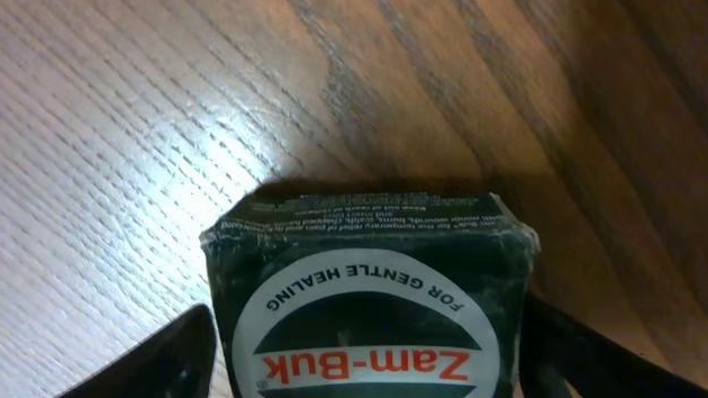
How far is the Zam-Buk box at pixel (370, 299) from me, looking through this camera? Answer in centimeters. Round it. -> About 7 cm from the camera.
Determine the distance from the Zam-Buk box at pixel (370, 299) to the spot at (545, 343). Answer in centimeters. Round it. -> Close to 4 cm.
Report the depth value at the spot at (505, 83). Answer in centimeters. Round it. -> 8 cm, roughly.
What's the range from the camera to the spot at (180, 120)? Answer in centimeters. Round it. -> It's about 9 cm away.
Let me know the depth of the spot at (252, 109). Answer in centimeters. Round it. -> 9 cm from the camera.
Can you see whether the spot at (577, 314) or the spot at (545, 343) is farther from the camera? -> I'd go with the spot at (577, 314).
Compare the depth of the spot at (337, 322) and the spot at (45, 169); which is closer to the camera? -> I'd say the spot at (337, 322).
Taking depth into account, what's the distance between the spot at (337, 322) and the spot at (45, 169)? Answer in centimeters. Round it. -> Straight line: 9 cm.
